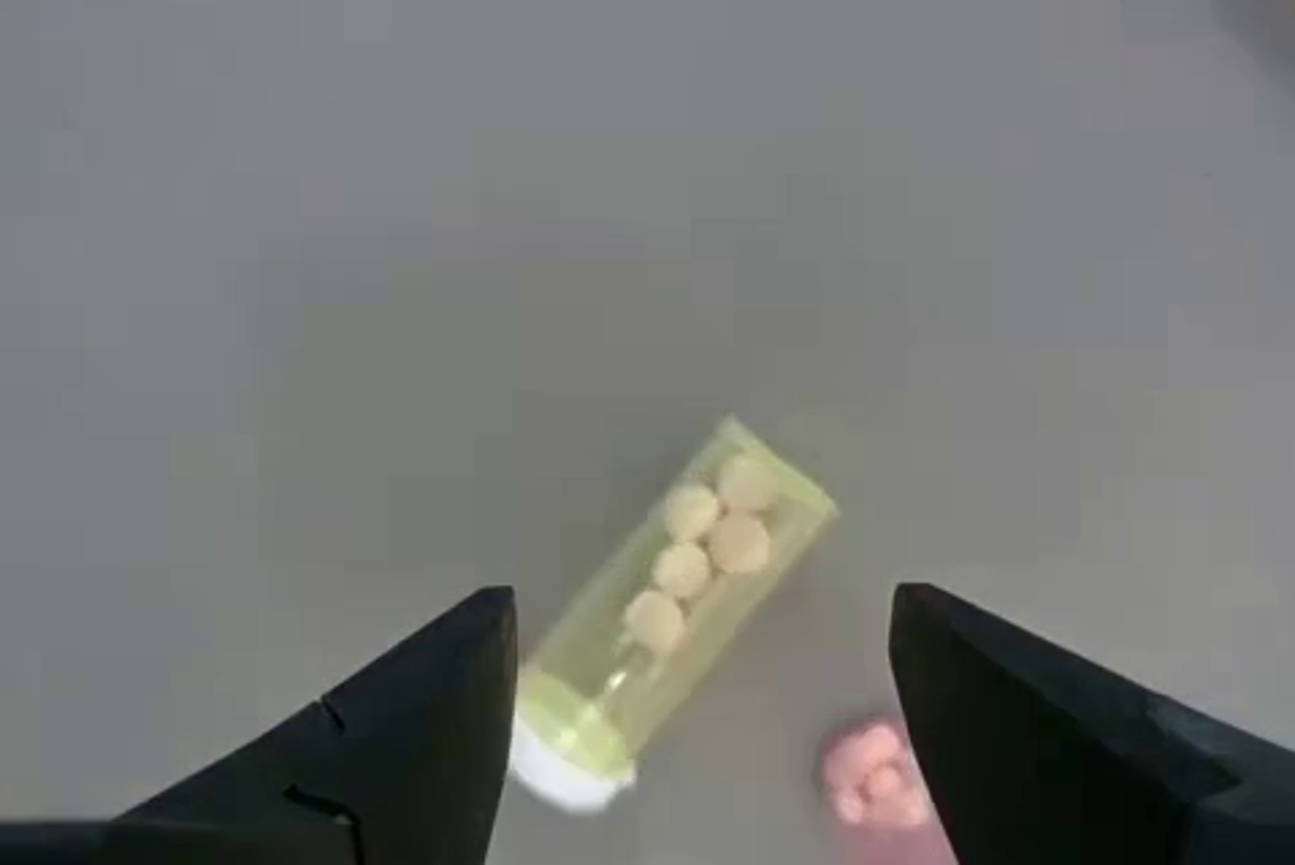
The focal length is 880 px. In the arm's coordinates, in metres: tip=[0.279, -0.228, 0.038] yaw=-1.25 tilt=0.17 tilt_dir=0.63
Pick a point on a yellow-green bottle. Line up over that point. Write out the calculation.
Yellow-green bottle: at (654, 616)
Spot straight below the gripper: (719, 560)
Gap right in the picture ≈ -0.011 m
Gap up in the picture ≈ -0.010 m
Picture right, in the arm's axes = (cos(yaw), sin(yaw)) = (cos(-1.25), sin(-1.25)) = (0.315, -0.949)
Picture up, in the arm's axes = (-sin(yaw), cos(yaw)) = (0.949, 0.315)
Move = gap right × picture right + gap up × picture up = -0.011 × (0.315, -0.949) + (-0.010) × (0.949, 0.315) = (-0.013, 0.007) m
Goal = tip + move = (0.279, -0.228) + (-0.013, 0.007) = (0.266, -0.221) m
Length of the move = √((-0.013)² + 0.007²) = 0.015 m
Lined up before the move (within 0.02 m)? 0.015 < 0.02, so yes
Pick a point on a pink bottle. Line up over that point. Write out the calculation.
Pink bottle: at (892, 814)
Spot straight below the gripper: (719, 560)
Gap right in the picture ≈ 0.033 m
Gap up in the picture ≈ -0.050 m
Picture right, in the arm's axes = (cos(yaw), sin(yaw)) = (cos(-1.25), sin(-1.25)) = (0.315, -0.949)
Picture up, in the arm's axes = (-sin(yaw), cos(yaw)) = (0.949, 0.315)
Move = gap right × picture right + gap up × picture up = 0.033 × (0.315, -0.949) + (-0.050) × (0.949, 0.315) = (-0.037, -0.047) m
Goal = tip + move = (0.279, -0.228) + (-0.037, -0.047) = (0.242, -0.275) m
Length of the move = √((-0.037)² + (-0.047)²) = 0.060 m
Lined up before the move (within 0.02 m)? 0.060 ≥ 0.02, so no
